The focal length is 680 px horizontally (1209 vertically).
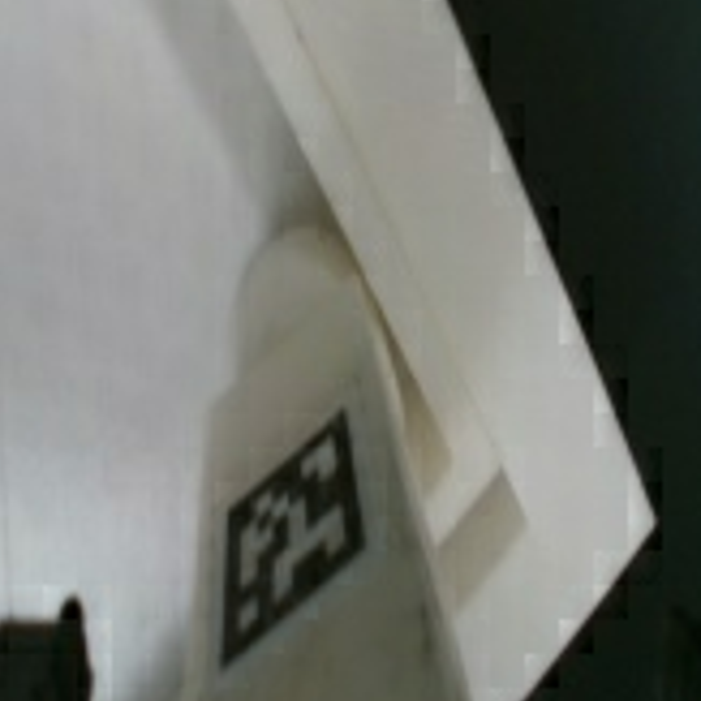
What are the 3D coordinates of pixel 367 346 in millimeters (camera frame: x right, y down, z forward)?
(3, 0, 111)

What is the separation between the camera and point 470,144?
0.396 feet

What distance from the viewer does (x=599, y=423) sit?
0.138 metres

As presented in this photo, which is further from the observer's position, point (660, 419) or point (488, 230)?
point (660, 419)

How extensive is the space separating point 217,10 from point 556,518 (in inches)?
3.57

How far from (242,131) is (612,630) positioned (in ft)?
0.414

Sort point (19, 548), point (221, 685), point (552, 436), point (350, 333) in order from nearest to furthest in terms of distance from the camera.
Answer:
point (221, 685) < point (350, 333) < point (552, 436) < point (19, 548)

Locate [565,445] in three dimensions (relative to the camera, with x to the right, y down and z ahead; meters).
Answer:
(0.043, 0.011, 0.138)

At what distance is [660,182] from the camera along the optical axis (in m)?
0.161

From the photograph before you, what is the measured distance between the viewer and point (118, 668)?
169mm

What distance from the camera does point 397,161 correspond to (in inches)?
4.72

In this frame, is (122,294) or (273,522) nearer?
(273,522)

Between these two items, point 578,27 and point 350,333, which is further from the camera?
point 578,27

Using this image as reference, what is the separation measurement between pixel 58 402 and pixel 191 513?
33mm

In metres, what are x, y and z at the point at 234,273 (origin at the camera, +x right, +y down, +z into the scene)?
(-0.026, -0.010, 0.150)

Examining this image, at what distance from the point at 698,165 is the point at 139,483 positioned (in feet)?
0.450

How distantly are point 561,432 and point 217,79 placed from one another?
0.081 meters

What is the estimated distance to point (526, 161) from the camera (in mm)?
155

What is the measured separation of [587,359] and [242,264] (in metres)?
0.072

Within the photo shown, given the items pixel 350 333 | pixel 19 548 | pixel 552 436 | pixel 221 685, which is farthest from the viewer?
pixel 19 548

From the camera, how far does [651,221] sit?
0.535ft

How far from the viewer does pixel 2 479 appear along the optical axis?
0.502 ft

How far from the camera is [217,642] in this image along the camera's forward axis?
0.091 metres
